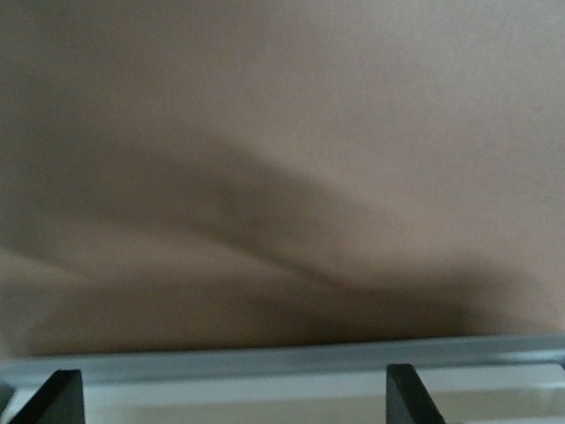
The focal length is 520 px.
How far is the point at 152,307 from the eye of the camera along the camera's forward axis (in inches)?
9.22

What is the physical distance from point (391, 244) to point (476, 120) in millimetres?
60

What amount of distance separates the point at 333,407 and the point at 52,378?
0.122 meters

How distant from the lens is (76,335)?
0.799 ft

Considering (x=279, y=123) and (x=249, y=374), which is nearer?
(x=279, y=123)

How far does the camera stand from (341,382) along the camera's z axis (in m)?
0.229

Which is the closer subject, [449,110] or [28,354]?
[449,110]

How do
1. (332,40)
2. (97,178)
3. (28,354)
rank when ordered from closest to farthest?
(332,40) → (97,178) → (28,354)

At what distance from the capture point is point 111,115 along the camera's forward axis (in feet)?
0.600

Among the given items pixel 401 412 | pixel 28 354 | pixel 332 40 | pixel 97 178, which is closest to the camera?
pixel 401 412

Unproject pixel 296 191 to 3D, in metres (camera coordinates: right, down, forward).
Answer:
(0.005, -0.008, 0.201)

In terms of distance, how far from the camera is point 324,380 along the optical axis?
0.753ft

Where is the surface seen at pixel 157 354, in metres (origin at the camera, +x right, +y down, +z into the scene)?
(-0.059, 0.067, 0.245)

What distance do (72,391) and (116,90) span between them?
0.323ft

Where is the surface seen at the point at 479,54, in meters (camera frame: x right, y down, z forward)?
(0.066, -0.053, 0.172)

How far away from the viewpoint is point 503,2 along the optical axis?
162 mm

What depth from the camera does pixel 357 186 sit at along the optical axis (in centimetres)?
19.9

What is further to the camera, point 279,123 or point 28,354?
point 28,354

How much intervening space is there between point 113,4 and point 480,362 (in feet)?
0.680

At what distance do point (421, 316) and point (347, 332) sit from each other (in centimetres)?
3.5

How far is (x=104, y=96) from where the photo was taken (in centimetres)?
17.9

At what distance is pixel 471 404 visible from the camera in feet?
0.731
